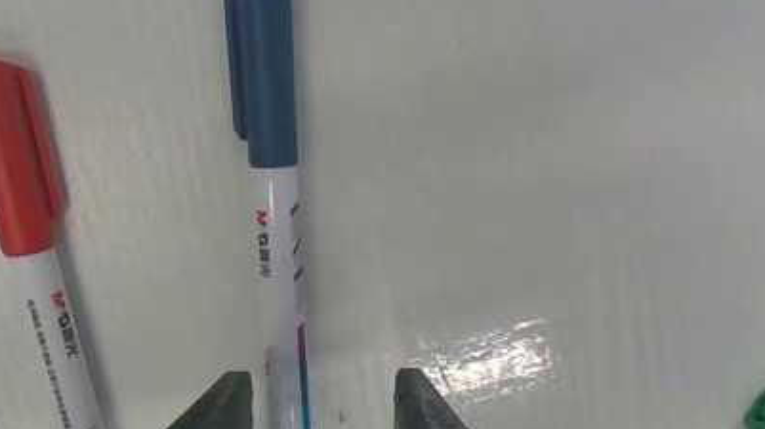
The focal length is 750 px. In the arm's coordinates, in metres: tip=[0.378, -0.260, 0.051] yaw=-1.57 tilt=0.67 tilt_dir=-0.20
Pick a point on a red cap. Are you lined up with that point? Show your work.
Red cap: pixel (8, 163)
Where the gripper would land if lowered vertically: (310, 346)
Error right in the image ~ -0.062 m
Error up in the image ~ 0.044 m
Image right, in the arm's axes = (cos(yaw), sin(yaw)) = (cos(-1.57), sin(-1.57)) = (0.001, -1.000)
Image up, in the arm's axes = (-sin(yaw), cos(yaw)) = (1.000, 0.001)
Move = error right * image right + error up * image up = -0.062 * (0.001, -1.000) + 0.044 * (1.000, 0.001) = (0.044, 0.062) m
New position = tip + move = (0.378, -0.260) + (0.044, 0.062) = (0.422, -0.198) m
Distance to move = sqrt(0.044**2 + 0.062**2) = 0.076 m
Lined up (within 0.02 m)? 0.076 >= 0.02, so no
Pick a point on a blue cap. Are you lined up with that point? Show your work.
Blue cap: pixel (268, 73)
Where the gripper would land if lowered vertically: (310, 346)
Error right in the image ~ -0.009 m
Error up in the image ~ 0.062 m
Image right, in the arm's axes = (cos(yaw), sin(yaw)) = (cos(-1.57), sin(-1.57)) = (0.001, -1.000)
Image up, in the arm's axes = (-sin(yaw), cos(yaw)) = (1.000, 0.001)
Move = error right * image right + error up * image up = -0.009 * (0.001, -1.000) + 0.062 * (1.000, 0.001) = (0.062, 0.009) m
New position = tip + move = (0.378, -0.260) + (0.062, 0.009) = (0.440, -0.251) m
Distance to move = sqrt(0.062**2 + 0.009**2) = 0.063 m
Lined up (within 0.02 m)? 0.063 >= 0.02, so no
